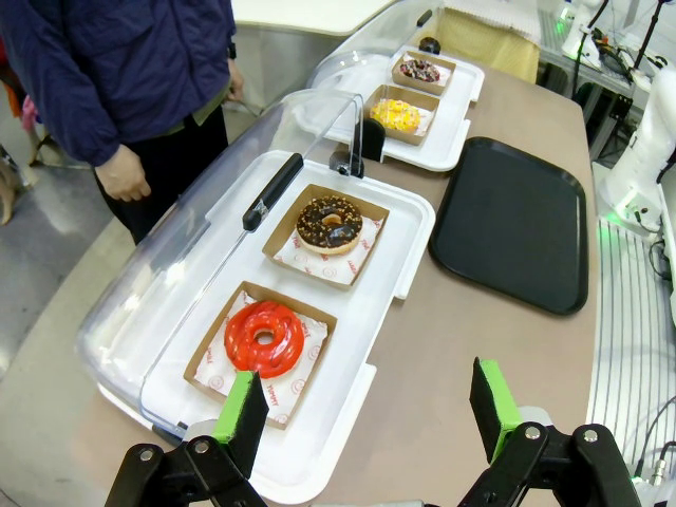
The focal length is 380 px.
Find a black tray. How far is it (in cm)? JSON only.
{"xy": [510, 229], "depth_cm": 57.7}
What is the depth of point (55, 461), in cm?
104.6
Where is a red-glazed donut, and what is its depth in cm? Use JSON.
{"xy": [273, 358], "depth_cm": 42.0}
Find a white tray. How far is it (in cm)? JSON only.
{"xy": [437, 153], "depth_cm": 66.7}
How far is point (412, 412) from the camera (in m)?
0.421
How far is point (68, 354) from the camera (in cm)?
130.2
